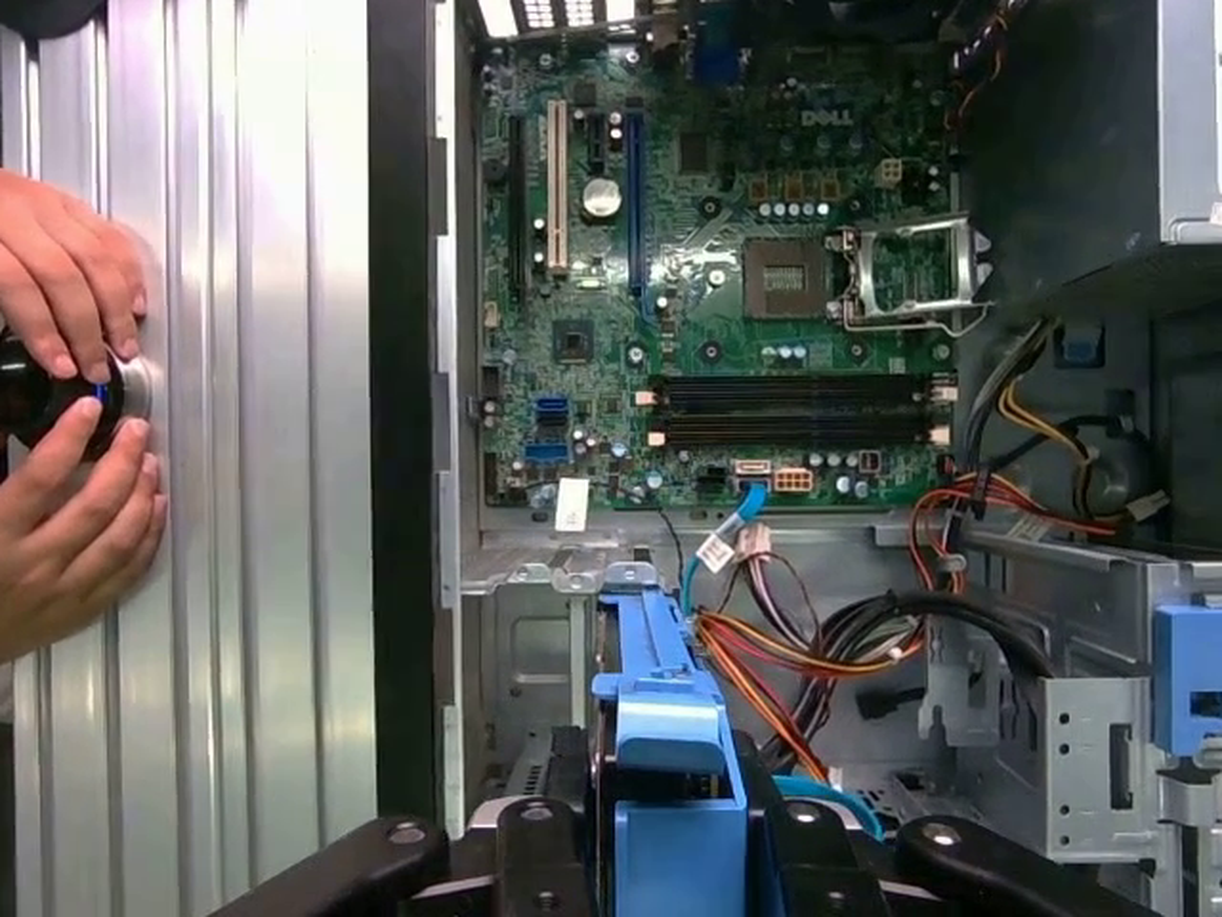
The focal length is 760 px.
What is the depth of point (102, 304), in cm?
38.5
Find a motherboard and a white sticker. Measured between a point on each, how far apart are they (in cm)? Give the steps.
Motherboard: pixel (676, 362), depth: about 39.1 cm
White sticker: pixel (575, 488), depth: about 33.7 cm
Offset in the image plane: about 8.1 cm
Depth offset = 39.1 - 33.7 = 5.4 cm
Distance = sqrt(offset in the image plane^2 + depth offset^2) = sqrt(8.1^2 + 5.4^2) = 9.7 cm
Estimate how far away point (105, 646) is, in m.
0.420
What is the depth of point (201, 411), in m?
0.418
